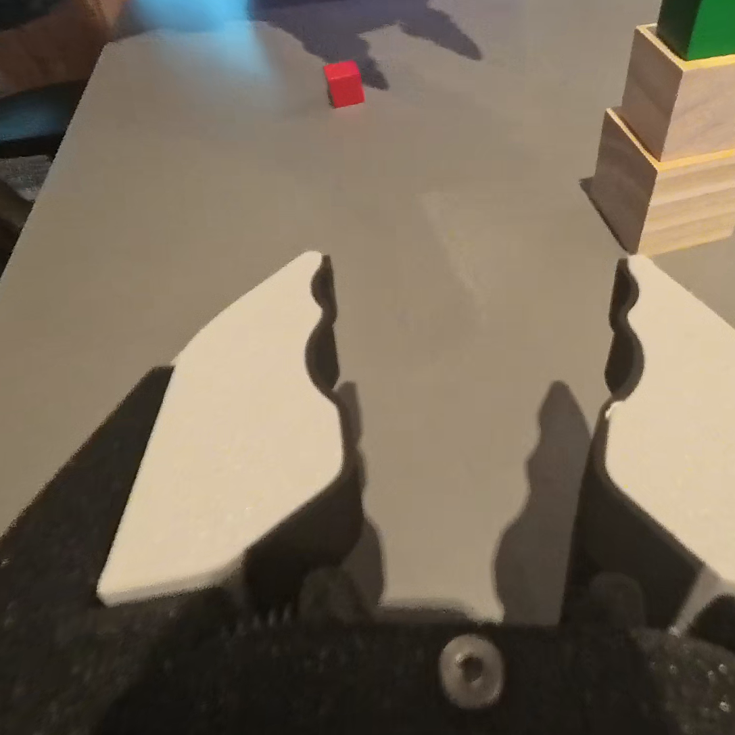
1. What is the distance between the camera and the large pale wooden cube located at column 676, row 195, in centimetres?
I'd say 20.0 cm.
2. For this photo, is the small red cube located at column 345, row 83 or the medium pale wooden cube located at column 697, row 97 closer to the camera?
Going with the medium pale wooden cube.
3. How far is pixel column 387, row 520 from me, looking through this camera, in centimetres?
About 19.0 cm.
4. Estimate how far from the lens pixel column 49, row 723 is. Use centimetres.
Around 6.0 cm.
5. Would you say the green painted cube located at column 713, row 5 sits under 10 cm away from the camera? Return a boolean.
False
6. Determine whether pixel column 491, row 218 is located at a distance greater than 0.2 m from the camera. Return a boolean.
True
